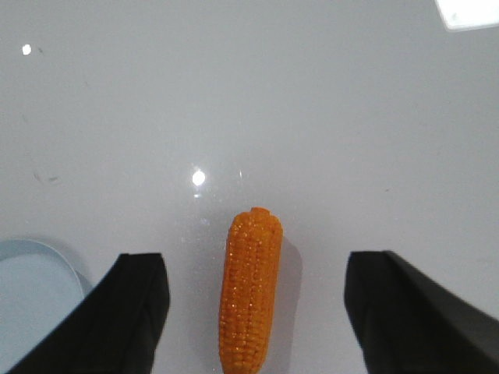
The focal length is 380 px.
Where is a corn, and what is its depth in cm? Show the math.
Location: (255, 233)
Opposite edges: (222, 288), (273, 294)
Size in pixels = √((273 - 222)² + (294 - 288)²) = 51 px
Physical size ≈ 4.1 cm
Depth = focal length · physical size / size in pixels = 380 · 4.1 / 51 = 30.5 cm
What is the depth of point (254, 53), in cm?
46.3
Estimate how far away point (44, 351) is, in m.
0.074
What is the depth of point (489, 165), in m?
0.354
